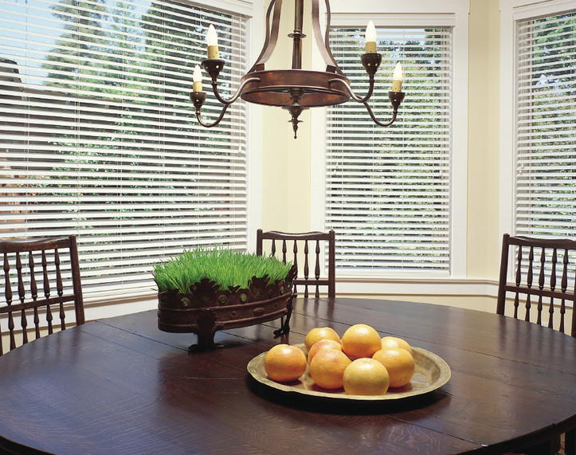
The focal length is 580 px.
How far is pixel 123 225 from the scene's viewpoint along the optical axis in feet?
11.1

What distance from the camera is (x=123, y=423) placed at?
1190mm

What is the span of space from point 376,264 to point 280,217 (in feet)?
2.48

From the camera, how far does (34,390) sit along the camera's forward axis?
1.38 meters

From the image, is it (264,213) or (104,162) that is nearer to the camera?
(104,162)

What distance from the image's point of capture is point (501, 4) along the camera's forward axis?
3.92 m

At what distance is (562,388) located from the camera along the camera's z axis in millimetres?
1409

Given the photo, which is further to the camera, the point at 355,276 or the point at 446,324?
the point at 355,276

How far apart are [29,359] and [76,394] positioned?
1.23ft

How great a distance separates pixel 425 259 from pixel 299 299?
65.4 inches

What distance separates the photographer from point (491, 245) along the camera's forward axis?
4.02m

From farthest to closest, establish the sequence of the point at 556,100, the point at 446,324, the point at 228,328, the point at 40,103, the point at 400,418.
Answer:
the point at 556,100 → the point at 40,103 → the point at 446,324 → the point at 228,328 → the point at 400,418

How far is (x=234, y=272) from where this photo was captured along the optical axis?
5.61 ft

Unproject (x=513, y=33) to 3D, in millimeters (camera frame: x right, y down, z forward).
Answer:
(1530, -1319, 3886)

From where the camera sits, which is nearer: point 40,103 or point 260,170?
point 40,103

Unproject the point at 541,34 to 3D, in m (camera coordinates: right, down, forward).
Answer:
(1.69, -1.28, 3.81)

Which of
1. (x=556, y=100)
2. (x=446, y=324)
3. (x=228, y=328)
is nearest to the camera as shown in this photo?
(x=228, y=328)

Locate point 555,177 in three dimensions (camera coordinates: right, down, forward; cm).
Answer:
(175, -33, 375)

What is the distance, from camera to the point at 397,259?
408 centimetres

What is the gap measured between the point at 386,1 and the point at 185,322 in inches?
123

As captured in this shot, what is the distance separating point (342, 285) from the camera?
4043 mm

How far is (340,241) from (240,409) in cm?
291

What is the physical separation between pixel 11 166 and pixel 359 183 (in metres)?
2.24
